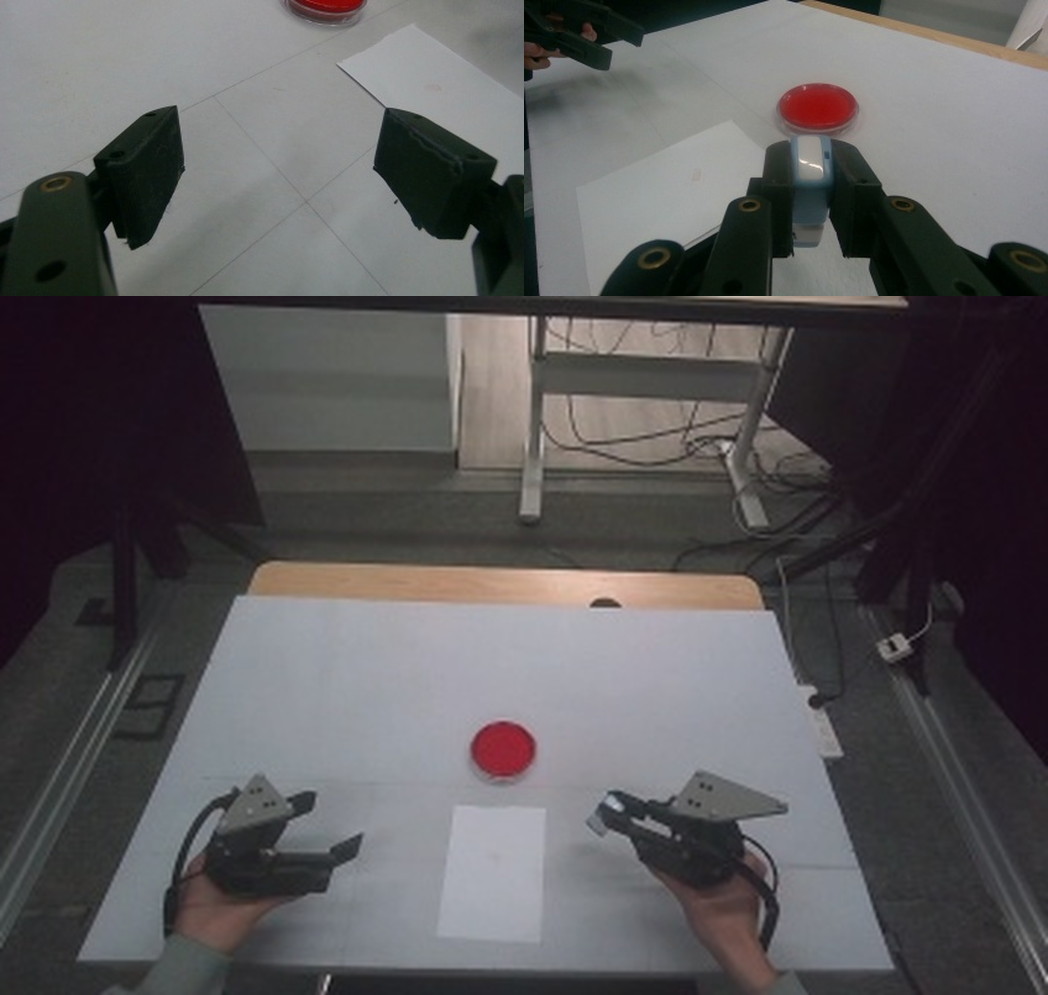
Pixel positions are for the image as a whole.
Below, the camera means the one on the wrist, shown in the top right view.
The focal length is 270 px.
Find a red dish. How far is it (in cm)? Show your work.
Position in the image: (818, 108)
Opposite edges: (778, 107), (858, 109)
Size in pixels = √((858 − 778)² + (109 − 107)²) = 80 px
True size ≈ 7.7 cm
Distance from the camera = focal length × true size ÷ size in pixels = 270 × 7.7 ÷ 80 = 26.0 cm
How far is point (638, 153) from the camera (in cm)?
24.9
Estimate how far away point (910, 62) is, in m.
0.349
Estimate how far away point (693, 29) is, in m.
0.495
